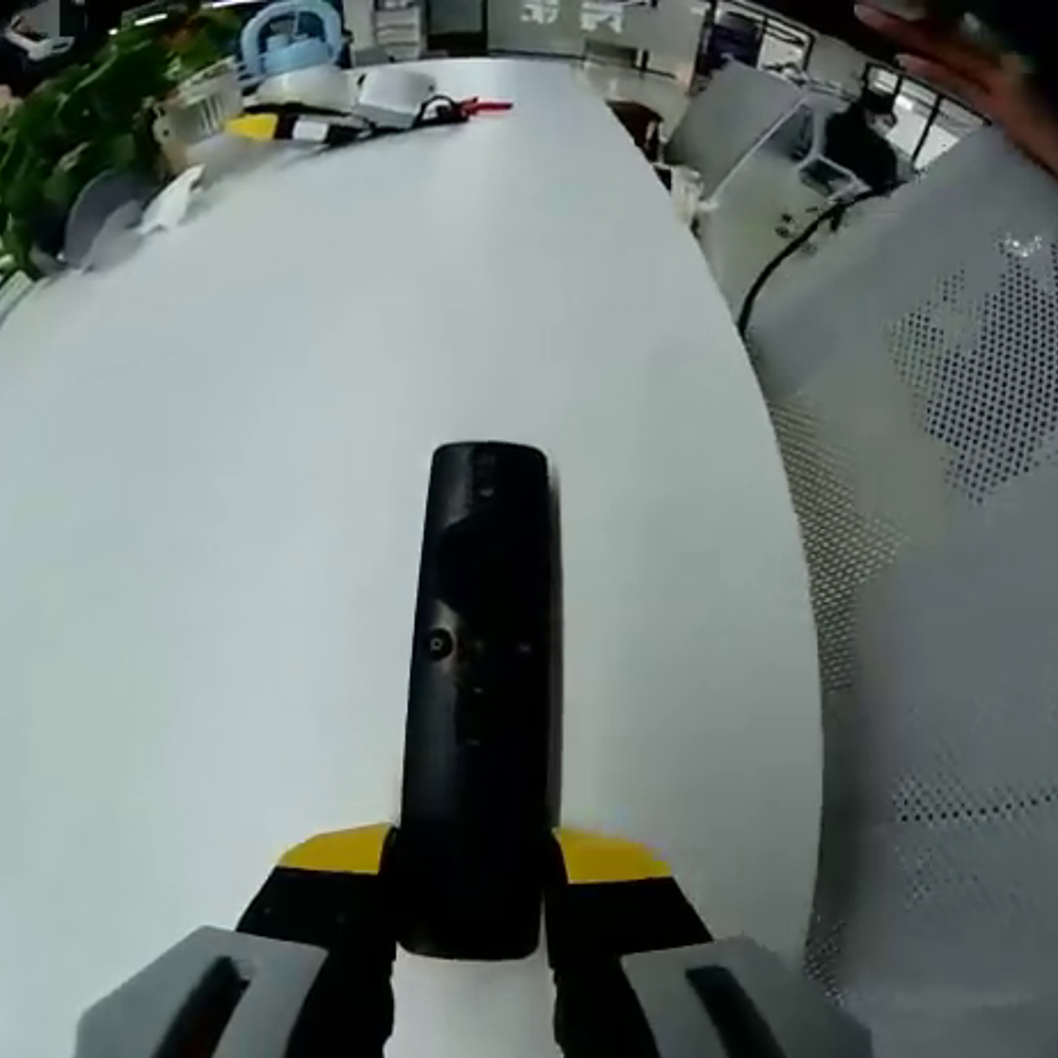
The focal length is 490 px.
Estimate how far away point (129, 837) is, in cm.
11.9
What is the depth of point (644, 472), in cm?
16.3
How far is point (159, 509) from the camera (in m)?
0.163
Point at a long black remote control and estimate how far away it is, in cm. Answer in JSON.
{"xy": [468, 848], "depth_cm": 10.0}
